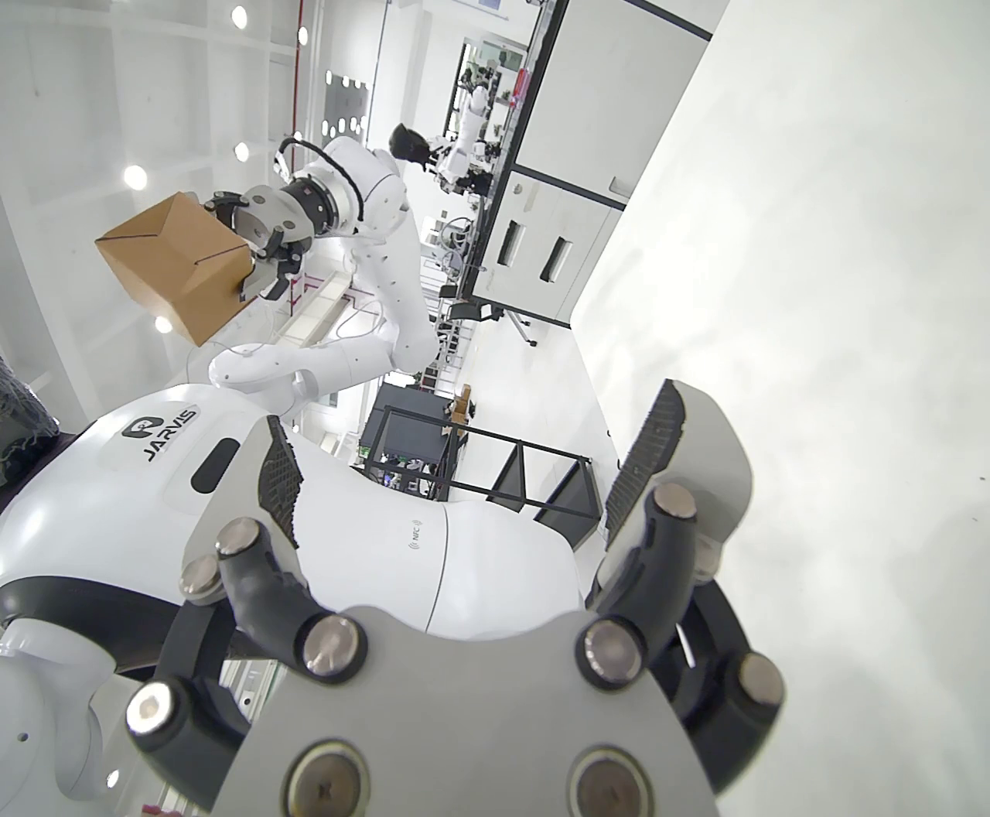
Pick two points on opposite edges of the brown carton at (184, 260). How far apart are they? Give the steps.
True size: about 10.2 cm
Opposite edges: (137, 303), (224, 225)
Size in the image = sqrt((224 - 137)^2 + (303 - 225)^2) = 117 px
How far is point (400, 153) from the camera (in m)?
2.07
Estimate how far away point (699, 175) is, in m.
0.48
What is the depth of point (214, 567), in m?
0.07
